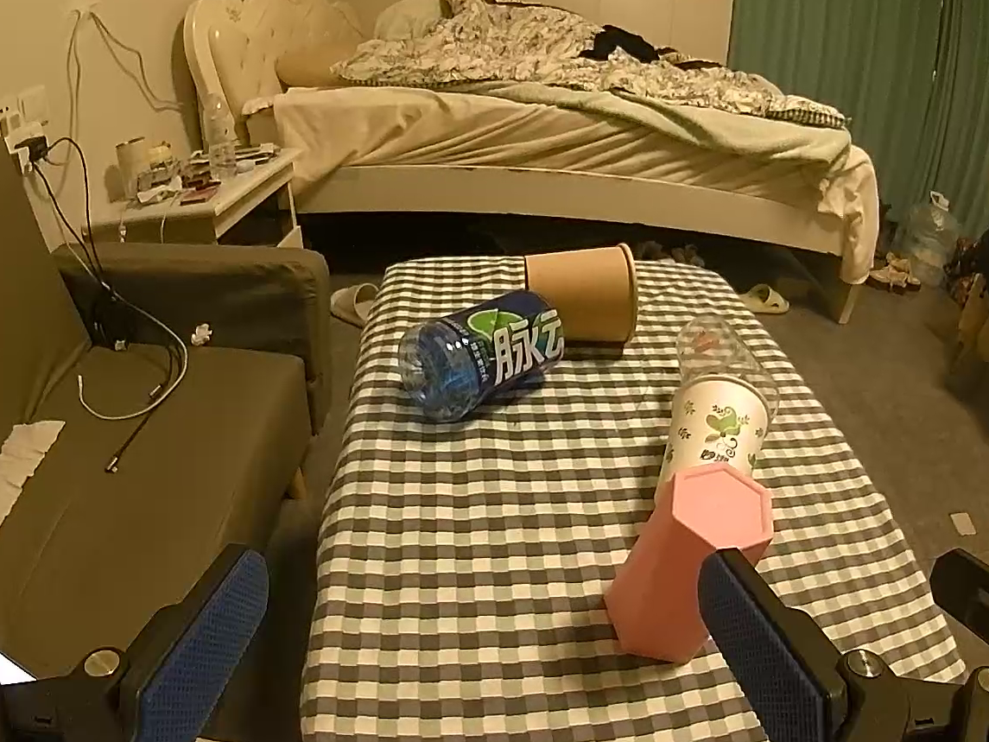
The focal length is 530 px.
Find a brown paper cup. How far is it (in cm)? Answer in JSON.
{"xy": [584, 302], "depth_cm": 42.0}
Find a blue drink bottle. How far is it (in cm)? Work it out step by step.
Location: (484, 354)
Edges: (401, 387), (561, 324)
Apparent size = √((561 - 401)² + (387 - 324)²) = 172 px
Real size ≈ 12.7 cm
Distance = focal length · real size / apparent size = 530 · 12.7 / 172 = 39.1 cm
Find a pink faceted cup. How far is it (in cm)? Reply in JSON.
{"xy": [683, 570], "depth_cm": 20.9}
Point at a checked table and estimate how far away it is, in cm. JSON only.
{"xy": [502, 674], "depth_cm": 24.1}
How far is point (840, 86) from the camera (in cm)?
224.2
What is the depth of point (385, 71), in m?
1.332
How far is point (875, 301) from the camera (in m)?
1.757
